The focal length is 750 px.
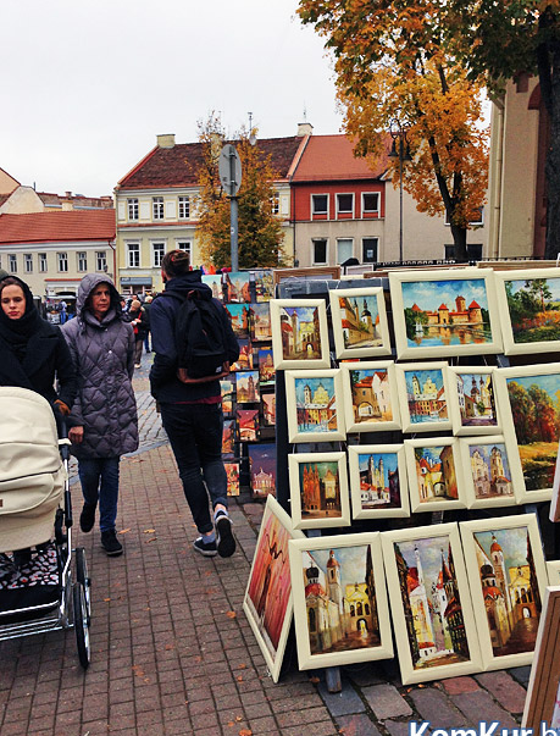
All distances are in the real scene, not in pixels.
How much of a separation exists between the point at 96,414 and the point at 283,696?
8.66 feet

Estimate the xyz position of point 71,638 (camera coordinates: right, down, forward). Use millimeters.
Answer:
(-1227, 1593, 4408)

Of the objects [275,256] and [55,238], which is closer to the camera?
[275,256]

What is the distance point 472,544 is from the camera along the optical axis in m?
3.74

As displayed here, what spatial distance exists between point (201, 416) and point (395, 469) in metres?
1.89

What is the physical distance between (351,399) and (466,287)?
0.89m

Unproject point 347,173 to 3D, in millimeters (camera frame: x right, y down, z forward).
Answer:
(4495, -13001, 50240)

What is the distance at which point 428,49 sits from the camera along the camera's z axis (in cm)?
1476

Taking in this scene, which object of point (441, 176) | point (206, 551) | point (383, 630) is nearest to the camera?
point (383, 630)

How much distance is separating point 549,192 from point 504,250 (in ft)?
27.7

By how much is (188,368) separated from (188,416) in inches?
14.3

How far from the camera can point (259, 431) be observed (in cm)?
697

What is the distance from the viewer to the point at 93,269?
195 ft

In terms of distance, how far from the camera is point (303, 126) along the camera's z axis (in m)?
56.9

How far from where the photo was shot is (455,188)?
1045 inches

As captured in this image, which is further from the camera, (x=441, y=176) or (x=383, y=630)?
(x=441, y=176)

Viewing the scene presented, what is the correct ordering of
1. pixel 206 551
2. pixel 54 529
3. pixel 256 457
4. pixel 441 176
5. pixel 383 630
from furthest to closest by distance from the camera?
pixel 441 176
pixel 256 457
pixel 206 551
pixel 54 529
pixel 383 630

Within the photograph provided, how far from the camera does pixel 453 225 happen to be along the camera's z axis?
2283 cm

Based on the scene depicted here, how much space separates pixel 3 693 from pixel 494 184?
21.0m

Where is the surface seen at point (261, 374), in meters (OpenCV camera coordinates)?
(-0.17, 0.06, 6.87)

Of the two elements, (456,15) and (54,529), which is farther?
(456,15)

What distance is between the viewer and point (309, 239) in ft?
168

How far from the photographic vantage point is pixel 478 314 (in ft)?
13.2
